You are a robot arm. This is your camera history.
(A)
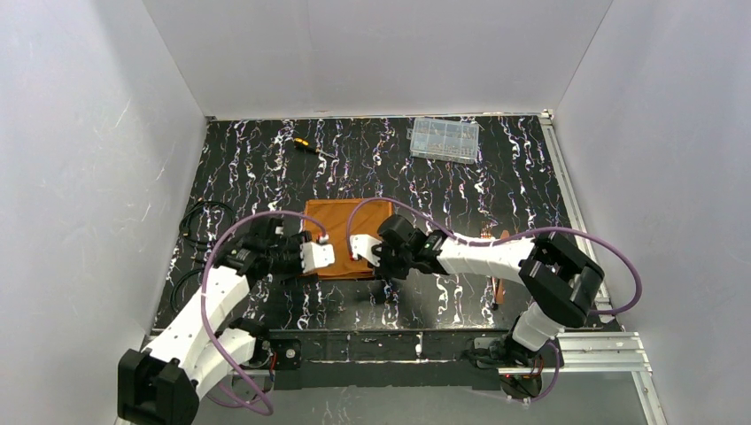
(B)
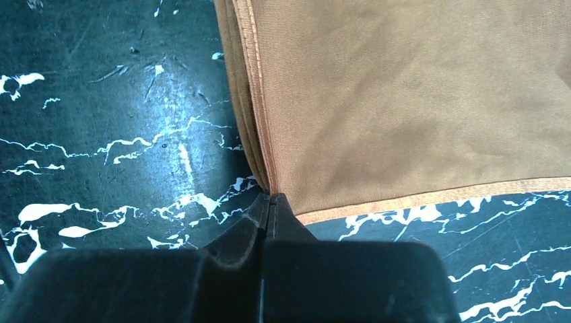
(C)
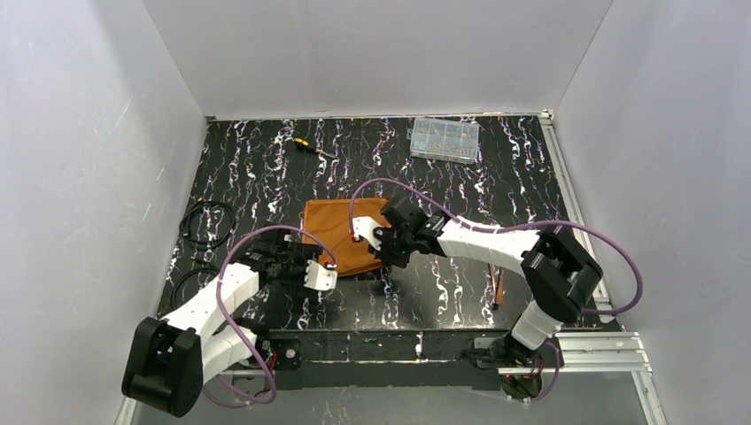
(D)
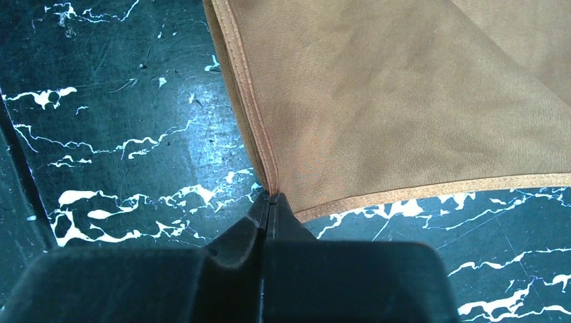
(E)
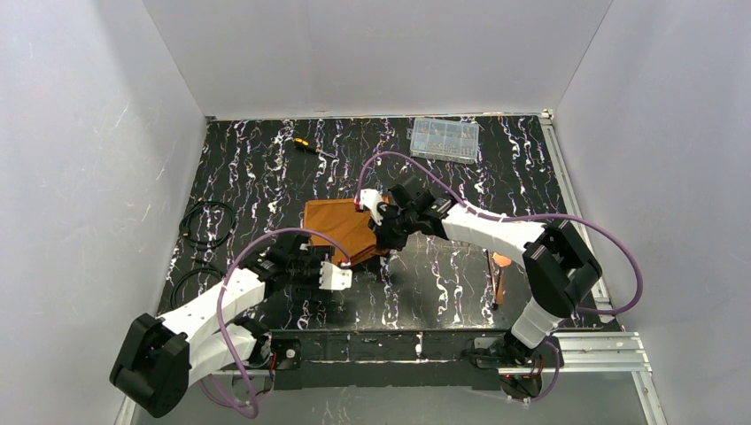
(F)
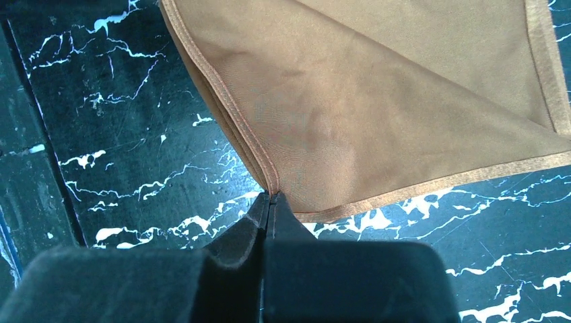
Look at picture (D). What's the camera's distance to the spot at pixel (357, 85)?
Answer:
Maybe 17.1 cm.
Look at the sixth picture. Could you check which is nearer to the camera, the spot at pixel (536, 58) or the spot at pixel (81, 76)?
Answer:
Closer: the spot at pixel (536, 58)
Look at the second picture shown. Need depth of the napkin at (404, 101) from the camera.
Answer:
It's 16.3 cm away.
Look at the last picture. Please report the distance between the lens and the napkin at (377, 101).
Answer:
About 20.3 cm.
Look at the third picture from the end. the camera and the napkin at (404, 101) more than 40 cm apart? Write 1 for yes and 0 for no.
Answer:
0
